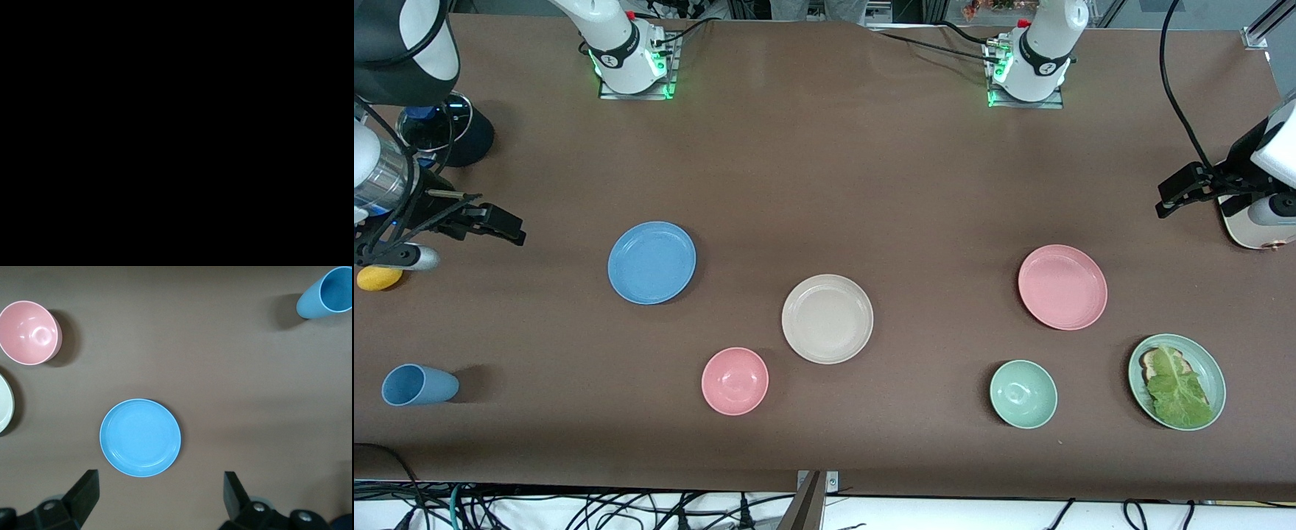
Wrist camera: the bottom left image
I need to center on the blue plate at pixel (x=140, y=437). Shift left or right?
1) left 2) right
1)
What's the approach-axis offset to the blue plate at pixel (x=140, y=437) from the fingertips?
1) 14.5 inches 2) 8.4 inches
1)
